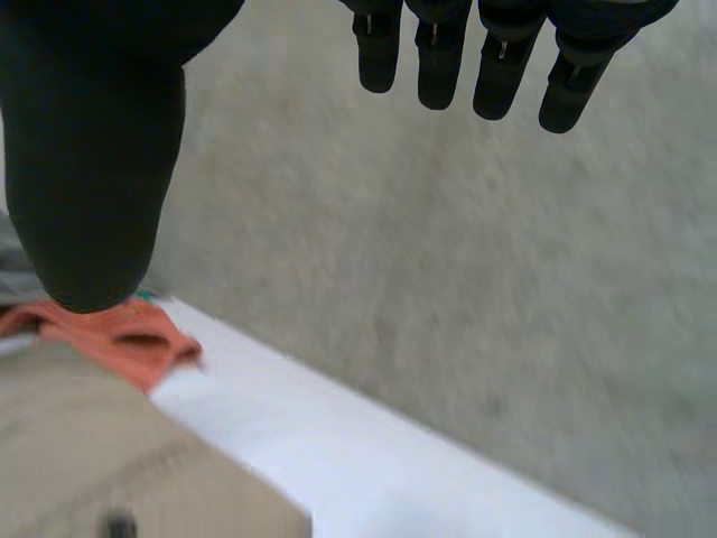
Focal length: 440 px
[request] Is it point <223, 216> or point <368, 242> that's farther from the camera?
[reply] point <223, 216>
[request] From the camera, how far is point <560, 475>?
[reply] 21.5 inches
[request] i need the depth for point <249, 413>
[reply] 20.0 inches
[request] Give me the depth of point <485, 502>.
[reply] 18.8 inches
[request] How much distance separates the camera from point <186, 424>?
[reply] 17.6 inches
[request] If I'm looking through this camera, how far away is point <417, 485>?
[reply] 18.5 inches
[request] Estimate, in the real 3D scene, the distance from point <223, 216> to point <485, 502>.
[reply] 24.2 inches
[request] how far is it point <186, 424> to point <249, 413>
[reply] 3.1 inches
